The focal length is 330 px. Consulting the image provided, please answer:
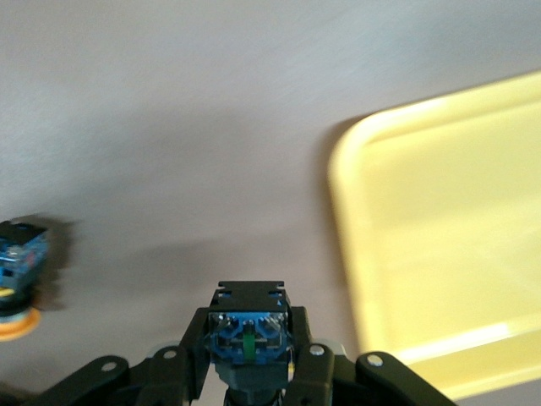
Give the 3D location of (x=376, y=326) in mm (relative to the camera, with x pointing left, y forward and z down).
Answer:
(-86, 268, 101)

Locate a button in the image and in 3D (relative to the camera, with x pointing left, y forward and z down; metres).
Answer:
(250,326), at (0.009, 0.131, 0.049)

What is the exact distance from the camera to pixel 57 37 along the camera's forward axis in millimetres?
209

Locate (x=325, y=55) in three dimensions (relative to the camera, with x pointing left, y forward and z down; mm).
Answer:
(-36, 226, -103)

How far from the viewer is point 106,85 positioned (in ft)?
0.722

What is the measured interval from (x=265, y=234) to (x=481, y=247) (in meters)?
0.189

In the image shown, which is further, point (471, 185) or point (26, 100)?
point (471, 185)

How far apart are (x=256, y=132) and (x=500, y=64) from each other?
0.186m

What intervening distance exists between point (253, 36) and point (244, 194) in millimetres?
110

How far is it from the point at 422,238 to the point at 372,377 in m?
0.200

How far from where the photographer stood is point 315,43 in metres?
0.223

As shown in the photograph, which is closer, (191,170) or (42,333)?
(191,170)

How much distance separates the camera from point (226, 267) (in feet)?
0.877

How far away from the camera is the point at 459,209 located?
269 mm

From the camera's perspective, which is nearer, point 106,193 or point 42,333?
point 106,193

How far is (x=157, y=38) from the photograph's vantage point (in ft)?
0.704

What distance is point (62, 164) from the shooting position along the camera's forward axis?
23.3 cm

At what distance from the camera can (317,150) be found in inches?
9.63
